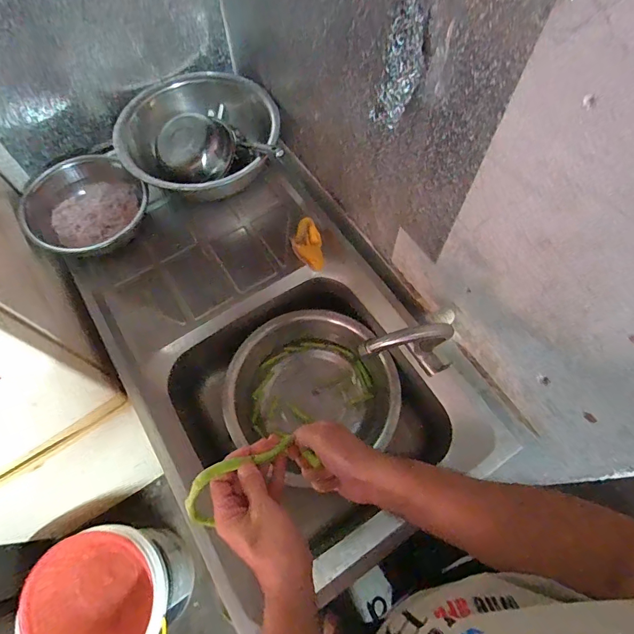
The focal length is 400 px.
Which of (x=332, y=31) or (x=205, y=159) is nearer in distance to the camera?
(x=332, y=31)

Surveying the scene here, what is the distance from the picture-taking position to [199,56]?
926 mm

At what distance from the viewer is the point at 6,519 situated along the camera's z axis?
37.90 inches

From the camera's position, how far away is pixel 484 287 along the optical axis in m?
0.569

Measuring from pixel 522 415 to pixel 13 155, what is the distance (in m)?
1.134

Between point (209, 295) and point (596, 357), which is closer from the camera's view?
point (596, 357)

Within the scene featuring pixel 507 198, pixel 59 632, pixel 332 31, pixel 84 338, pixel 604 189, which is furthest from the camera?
pixel 59 632

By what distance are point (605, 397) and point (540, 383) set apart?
0.099 meters

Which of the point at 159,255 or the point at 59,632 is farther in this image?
the point at 59,632

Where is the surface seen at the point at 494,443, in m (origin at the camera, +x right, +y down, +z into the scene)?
(0.294, 0.209, 0.655)

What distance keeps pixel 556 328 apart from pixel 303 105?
2.003ft

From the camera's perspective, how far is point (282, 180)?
3.031 feet

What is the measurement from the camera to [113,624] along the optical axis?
3.384 feet

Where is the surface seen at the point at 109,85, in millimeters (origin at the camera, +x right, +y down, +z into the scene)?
(-452, -504, 859)

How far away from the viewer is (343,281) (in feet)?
2.638

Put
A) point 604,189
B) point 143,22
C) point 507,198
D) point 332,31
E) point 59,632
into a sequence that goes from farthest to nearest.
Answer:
1. point 59,632
2. point 143,22
3. point 332,31
4. point 507,198
5. point 604,189

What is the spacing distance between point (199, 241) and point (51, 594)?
3.139ft

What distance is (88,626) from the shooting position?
1006 millimetres

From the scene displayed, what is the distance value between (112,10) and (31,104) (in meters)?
0.246

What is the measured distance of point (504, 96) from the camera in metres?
0.387

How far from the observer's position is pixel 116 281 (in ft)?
2.589

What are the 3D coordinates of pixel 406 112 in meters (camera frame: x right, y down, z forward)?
(0.119, -0.270, 0.523)

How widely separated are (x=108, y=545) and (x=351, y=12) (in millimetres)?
1323
